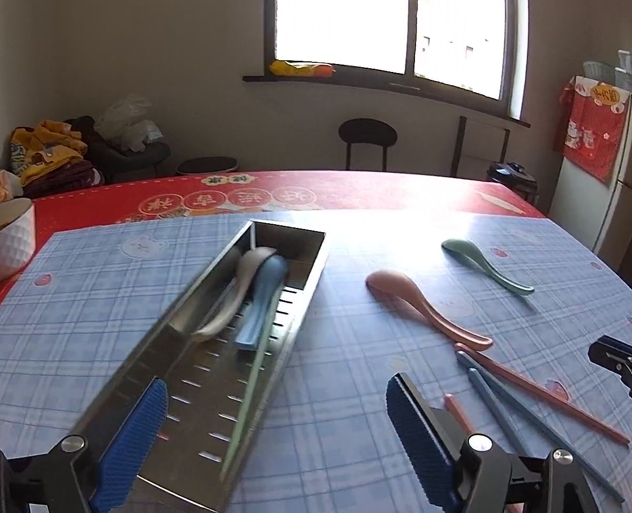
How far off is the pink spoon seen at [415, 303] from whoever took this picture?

11.7 inches.

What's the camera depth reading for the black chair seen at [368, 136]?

50.8 inches.

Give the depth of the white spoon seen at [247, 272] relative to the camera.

11.8 inches.

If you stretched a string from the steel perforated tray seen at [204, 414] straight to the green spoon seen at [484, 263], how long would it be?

14.2 inches.

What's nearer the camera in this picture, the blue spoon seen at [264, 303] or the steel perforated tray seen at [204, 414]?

The steel perforated tray.

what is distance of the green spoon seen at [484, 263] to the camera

14.9 inches.

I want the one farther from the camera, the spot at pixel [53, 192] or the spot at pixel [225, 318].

The spot at pixel [53, 192].

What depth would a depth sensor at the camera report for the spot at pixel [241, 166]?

51.4 inches.

